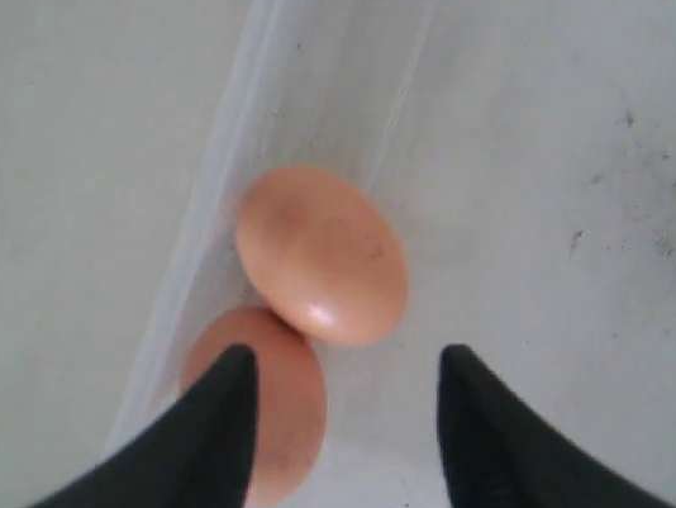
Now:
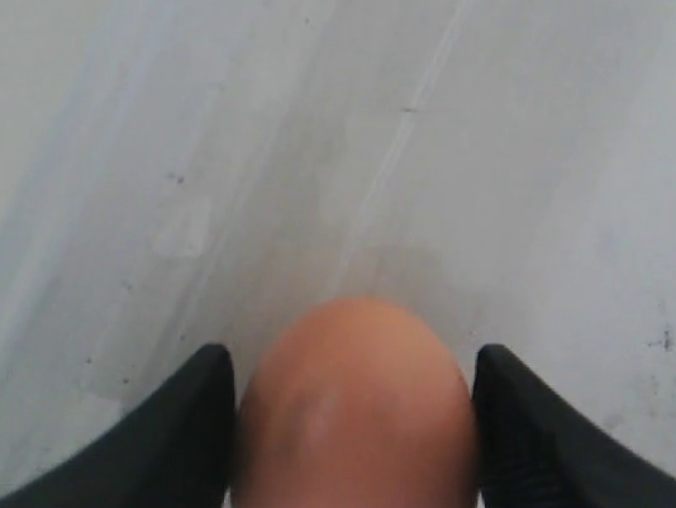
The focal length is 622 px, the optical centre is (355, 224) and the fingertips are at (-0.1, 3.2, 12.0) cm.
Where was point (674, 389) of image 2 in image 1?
[638, 152]
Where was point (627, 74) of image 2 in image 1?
out of view
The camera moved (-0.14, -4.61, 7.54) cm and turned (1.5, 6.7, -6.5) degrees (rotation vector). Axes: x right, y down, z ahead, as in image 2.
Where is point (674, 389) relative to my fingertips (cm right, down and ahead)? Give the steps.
Match in image 1: (638, 152)
Lens distortion: small
Corrected for the turn = (638, 152) rotated by (-1.5, -6.7, 6.5) degrees = (559, 198)
Shift in y = 198 - 389 = -191 px
Pixels from centre = 198 - 224 = -26 px
Depth = (focal length · move down - pixels from centre · move ahead) / shift = (622 · (-4.61) - (-26) · 7.54) / (-191) = (-2867.42 - (-196.04)) / (-191) = -2671.38 / (-191) = 14.0 cm
Right of the camera = (x - centre x) · depth / focal length = (674 - 355) · 14.0 / 622 = 7.2 cm
Down from the camera = (y - centre y) · depth / focal length = (389 - 224) · 14.0 / 622 = 3.7 cm
Offset = (right, down, depth) - fingertips = (7.2, 3.7, 14.0) - (-0.1, 3.2, 12.0) = (7.3, 0.5, 2.0) cm
Would closing now pinch that exact spot? no
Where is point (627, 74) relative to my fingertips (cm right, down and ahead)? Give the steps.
Match in image 1: out of view, so can't triangulate
Estimated depth ≈ 13.4 cm
Right of the camera = (x - centre x) · depth / focal length = (627 - 355) · 13.4 / 622 = 5.9 cm
Down from the camera = (y - centre y) · depth / focal length = (74 - 224) · 13.4 / 622 = -3.2 cm
Offset = (right, down, depth) - fingertips = (5.9, -3.2, 13.4) - (-0.1, 3.2, 12.0) = (6.0, -6.4, 1.4) cm
Would closing now pinch that exact spot? no
